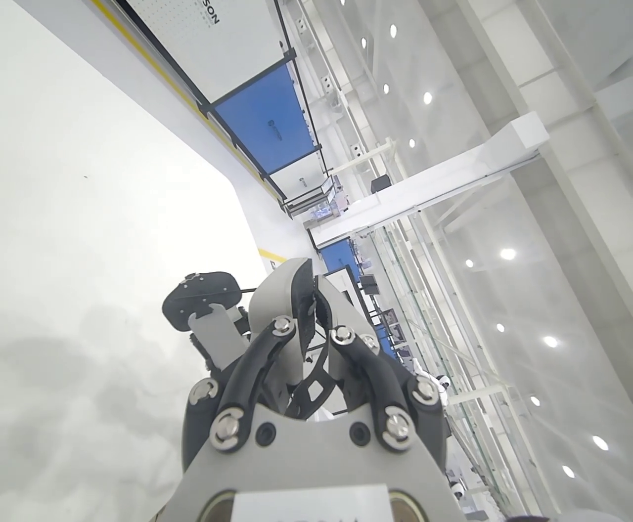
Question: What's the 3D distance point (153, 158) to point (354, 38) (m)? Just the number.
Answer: 5.34

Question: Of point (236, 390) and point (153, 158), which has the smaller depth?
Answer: point (236, 390)

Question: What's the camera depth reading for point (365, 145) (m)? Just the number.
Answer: 4.12

